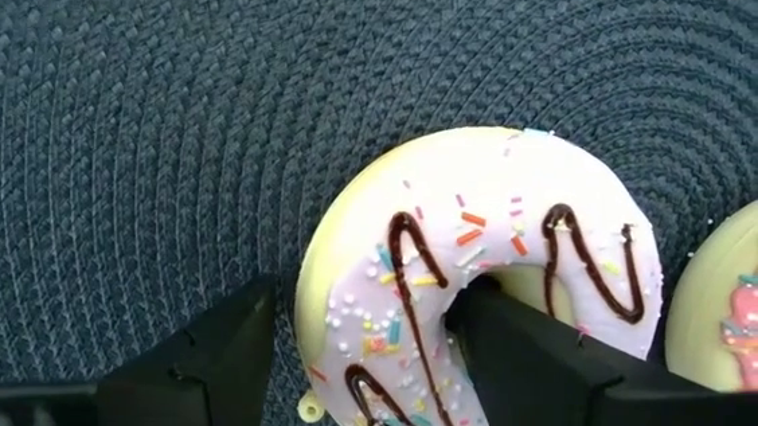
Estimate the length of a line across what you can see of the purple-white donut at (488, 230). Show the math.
Actual span ≈ 7.7 cm
Edge pixels: (315, 393), (621, 184)
Span in pixels = √((621 − 315)² + (393 − 184)²) = 371 px
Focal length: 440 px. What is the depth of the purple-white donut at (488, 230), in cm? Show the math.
Depth = focal length × actual span ÷ span in pixels = 440 × 7.7 ÷ 371 = 9.1 cm
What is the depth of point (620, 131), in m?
0.113
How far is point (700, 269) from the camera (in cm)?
11.3
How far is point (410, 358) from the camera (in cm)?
8.9
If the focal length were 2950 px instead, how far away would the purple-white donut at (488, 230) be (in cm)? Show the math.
Depth = focal length × actual span ÷ span in pixels = 2950 × 7.7 ÷ 371 = 61.2 cm
